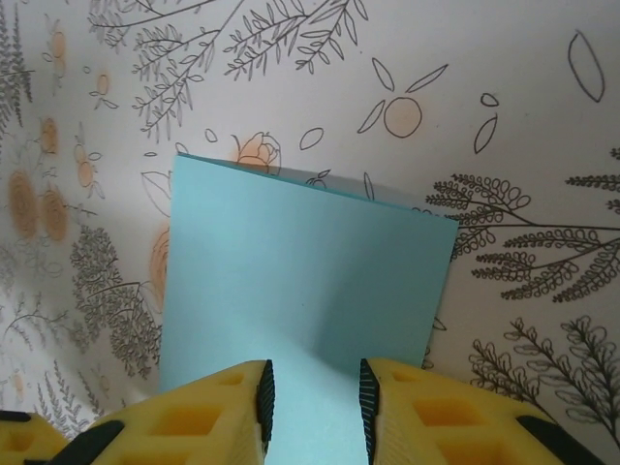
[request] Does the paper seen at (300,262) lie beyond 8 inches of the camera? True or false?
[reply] False.
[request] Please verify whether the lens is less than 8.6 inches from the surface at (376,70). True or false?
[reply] True.
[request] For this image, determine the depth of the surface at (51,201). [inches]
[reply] 7.7 inches.
